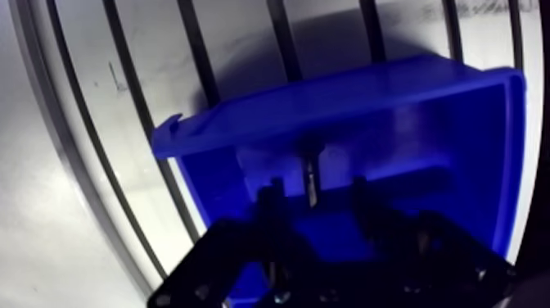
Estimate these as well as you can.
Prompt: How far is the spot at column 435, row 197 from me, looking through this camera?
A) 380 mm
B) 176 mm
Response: B

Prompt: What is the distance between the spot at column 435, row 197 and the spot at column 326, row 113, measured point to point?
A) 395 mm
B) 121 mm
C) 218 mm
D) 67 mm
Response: B

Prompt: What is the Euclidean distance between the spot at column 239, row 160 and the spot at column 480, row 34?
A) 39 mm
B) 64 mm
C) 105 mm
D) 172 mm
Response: D

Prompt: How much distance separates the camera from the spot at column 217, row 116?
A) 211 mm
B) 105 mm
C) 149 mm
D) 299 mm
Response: C

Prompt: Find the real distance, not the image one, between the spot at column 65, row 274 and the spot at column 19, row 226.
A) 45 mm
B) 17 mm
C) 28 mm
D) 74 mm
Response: D

